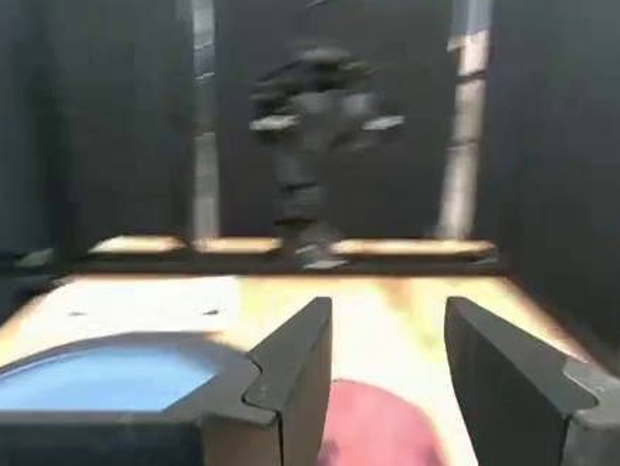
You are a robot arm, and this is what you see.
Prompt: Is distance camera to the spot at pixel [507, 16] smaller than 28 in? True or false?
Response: false

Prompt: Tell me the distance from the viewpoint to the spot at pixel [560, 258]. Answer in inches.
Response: 65.5 in

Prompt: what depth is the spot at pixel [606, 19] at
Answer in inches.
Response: 56.5 in

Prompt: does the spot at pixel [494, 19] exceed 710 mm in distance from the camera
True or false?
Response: true

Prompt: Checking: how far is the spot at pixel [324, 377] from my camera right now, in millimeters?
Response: 88 mm

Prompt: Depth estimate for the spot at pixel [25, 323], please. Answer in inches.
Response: 24.1 in

